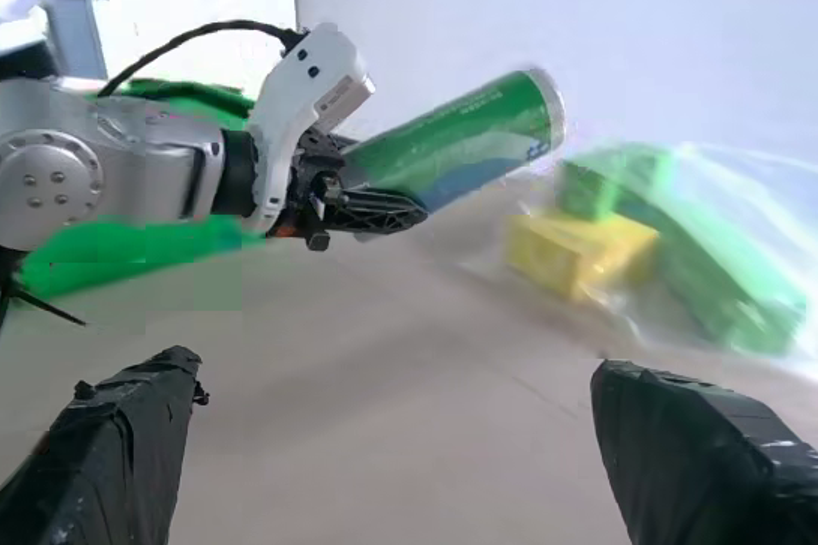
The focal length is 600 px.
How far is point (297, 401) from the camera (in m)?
0.409
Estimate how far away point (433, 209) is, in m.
0.392
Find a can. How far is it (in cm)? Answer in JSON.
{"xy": [493, 131], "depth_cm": 37.0}
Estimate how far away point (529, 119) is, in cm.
37.0
